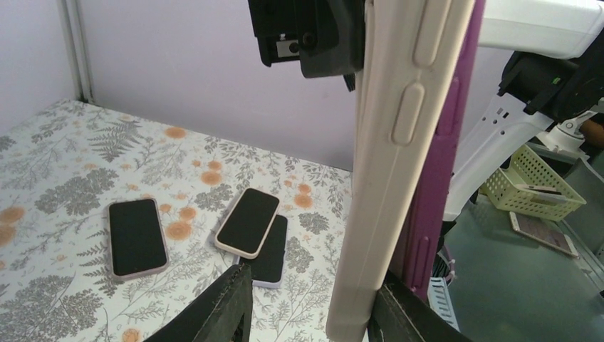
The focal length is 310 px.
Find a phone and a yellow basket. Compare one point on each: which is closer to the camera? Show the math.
Phone: at (137, 241), depth ≈ 46.7 cm
Yellow basket: at (529, 171), depth ≈ 91.7 cm
Compare the depths: 46.7 < 91.7
Closer to the camera: phone
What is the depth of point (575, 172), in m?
0.915
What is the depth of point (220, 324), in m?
0.063
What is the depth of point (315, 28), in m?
0.145
